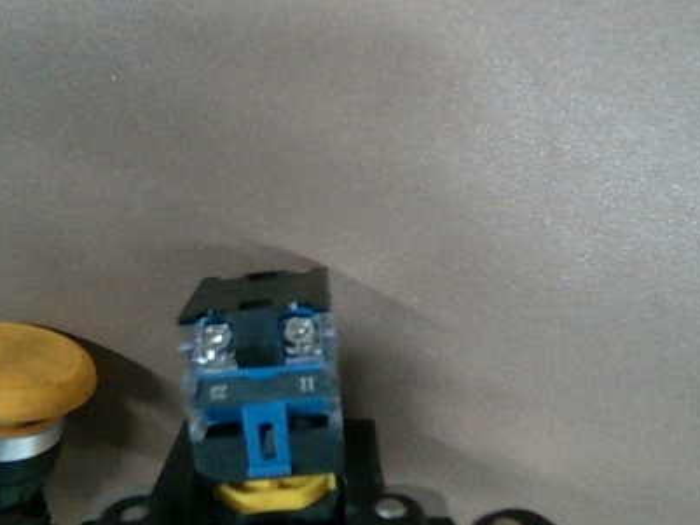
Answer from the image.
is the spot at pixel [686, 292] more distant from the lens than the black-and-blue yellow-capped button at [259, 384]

Yes.

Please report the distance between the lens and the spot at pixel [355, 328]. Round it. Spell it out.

Sixteen centimetres.

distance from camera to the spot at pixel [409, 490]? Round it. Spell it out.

Seventeen centimetres.

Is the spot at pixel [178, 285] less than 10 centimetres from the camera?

No.

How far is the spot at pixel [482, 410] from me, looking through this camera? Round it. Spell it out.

Sixteen centimetres.

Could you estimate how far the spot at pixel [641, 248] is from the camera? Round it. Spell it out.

Fifteen centimetres.

